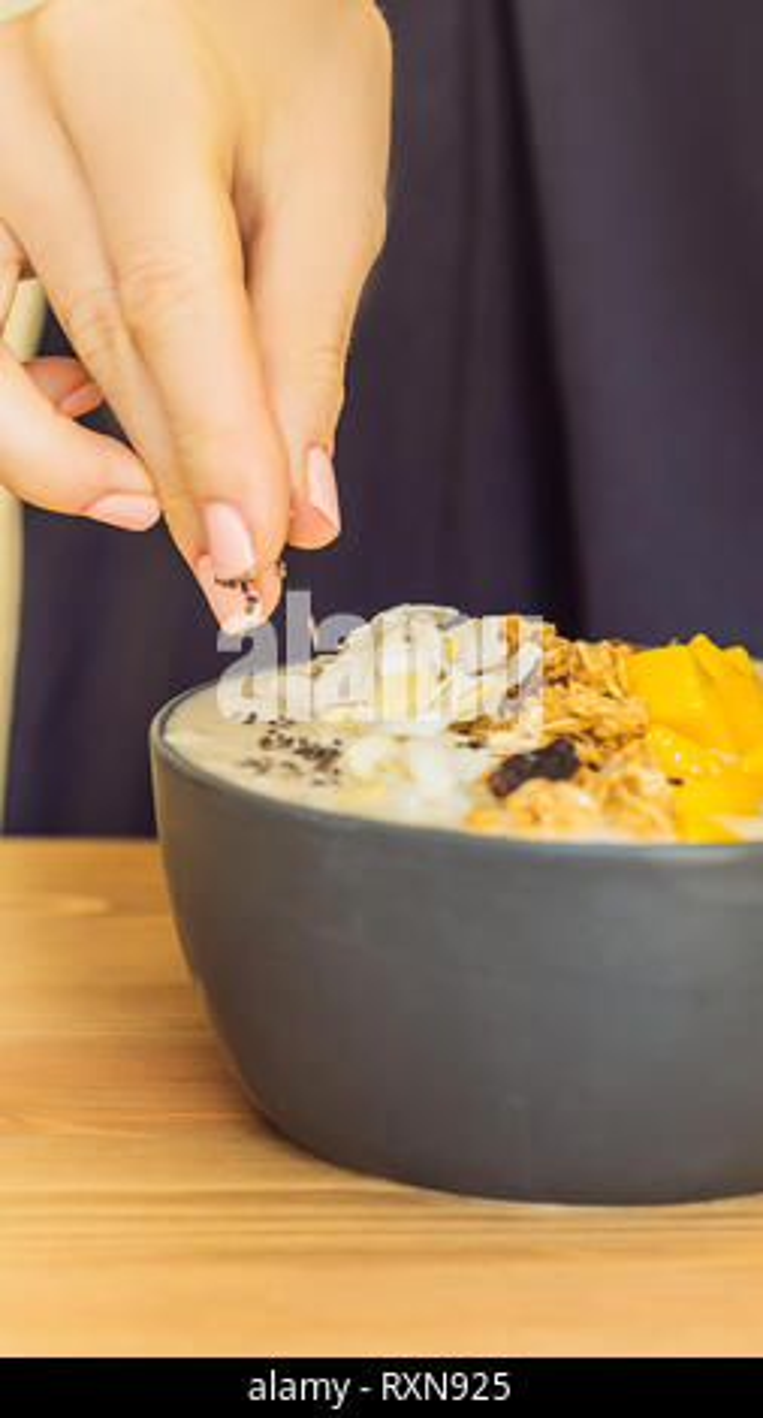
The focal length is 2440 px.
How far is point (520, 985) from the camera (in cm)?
31.7
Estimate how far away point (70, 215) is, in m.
0.38
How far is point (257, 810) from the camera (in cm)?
32.6
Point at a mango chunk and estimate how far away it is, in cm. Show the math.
Position in the image: (680, 695)
Edges: (640, 653), (734, 749)
Span in pixels = sqrt((734 - 640)^2 + (749 - 653)^2) = 134 px
True span: about 2.0 cm
Depth = focal length * true span / span in pixels = 2440 * 2.0 / 134 = 36.4 cm
